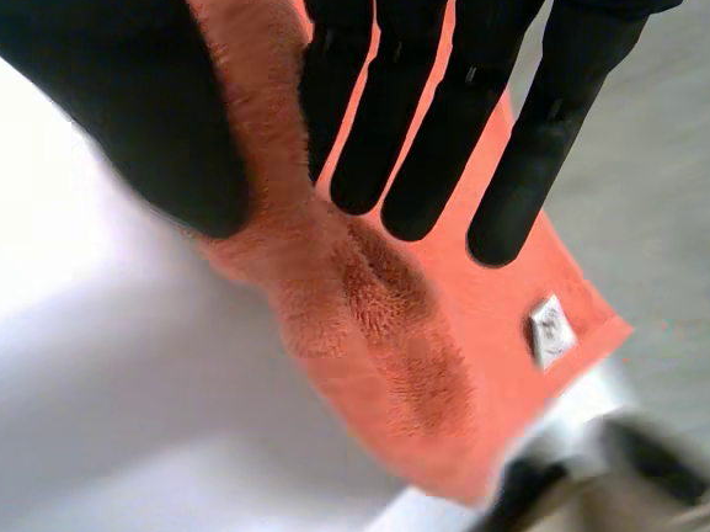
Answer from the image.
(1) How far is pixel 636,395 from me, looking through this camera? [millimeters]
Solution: 595 mm
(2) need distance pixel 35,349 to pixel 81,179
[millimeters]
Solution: 88 mm
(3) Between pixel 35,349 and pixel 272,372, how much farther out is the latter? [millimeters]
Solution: 76 mm
